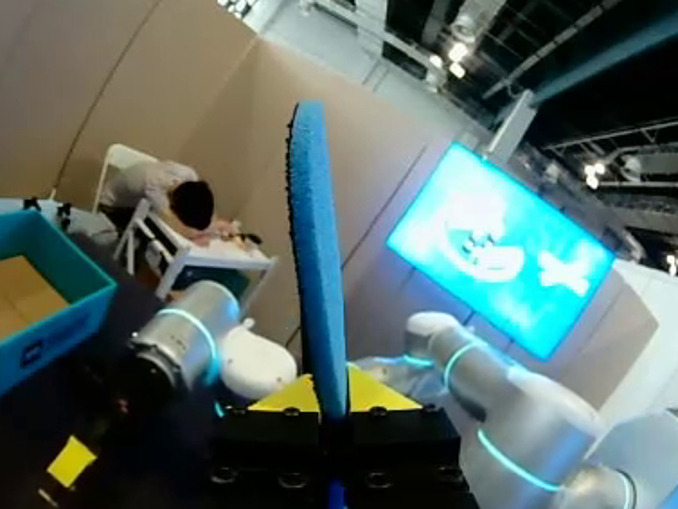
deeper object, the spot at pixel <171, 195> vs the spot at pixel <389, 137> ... The spot at pixel <389, 137>.
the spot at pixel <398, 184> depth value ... 223 cm.
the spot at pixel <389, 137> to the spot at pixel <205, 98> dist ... 136 cm.
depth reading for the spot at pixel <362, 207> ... 229 cm.
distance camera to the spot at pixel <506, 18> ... 480 cm.
